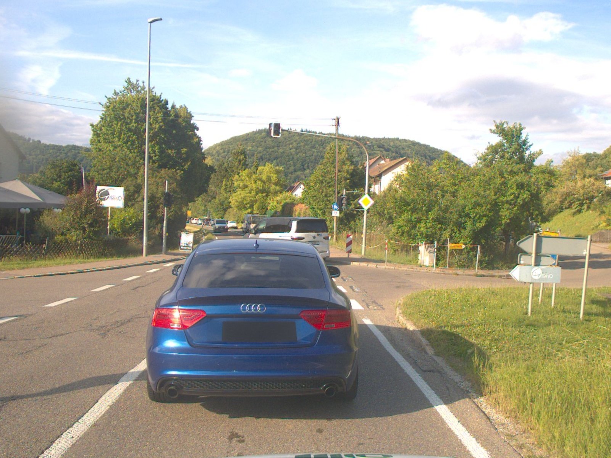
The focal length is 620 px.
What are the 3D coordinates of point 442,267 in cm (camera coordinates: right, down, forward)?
(603, 161, 2699)

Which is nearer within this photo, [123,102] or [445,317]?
[445,317]

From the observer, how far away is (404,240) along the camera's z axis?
97.7 ft

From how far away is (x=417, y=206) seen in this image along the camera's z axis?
27860 millimetres

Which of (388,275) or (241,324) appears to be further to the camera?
(388,275)

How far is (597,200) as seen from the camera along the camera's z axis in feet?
199

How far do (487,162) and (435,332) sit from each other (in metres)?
21.5

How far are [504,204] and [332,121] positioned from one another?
87.5 ft

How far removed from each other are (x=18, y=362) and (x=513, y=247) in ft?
83.1

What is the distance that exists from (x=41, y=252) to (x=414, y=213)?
18408 mm

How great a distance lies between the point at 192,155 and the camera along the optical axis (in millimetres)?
71100

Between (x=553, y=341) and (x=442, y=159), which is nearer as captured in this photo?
(x=553, y=341)

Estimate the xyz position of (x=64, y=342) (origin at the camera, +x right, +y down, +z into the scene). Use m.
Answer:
(-3.22, 1.45, 8.28)

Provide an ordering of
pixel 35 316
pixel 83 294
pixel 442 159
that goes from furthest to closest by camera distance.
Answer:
pixel 442 159, pixel 83 294, pixel 35 316

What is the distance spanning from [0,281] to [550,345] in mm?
16521

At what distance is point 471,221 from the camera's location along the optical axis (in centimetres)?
2687

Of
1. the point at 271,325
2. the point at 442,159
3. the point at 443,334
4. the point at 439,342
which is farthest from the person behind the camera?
the point at 442,159

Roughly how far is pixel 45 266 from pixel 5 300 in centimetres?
873

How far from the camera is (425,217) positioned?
92.6 ft

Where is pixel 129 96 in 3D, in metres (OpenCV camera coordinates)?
(-20.75, -14.90, 72.77)

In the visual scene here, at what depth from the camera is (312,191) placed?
185 ft

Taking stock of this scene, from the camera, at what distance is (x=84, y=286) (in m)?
16.5

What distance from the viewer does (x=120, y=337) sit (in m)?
8.65
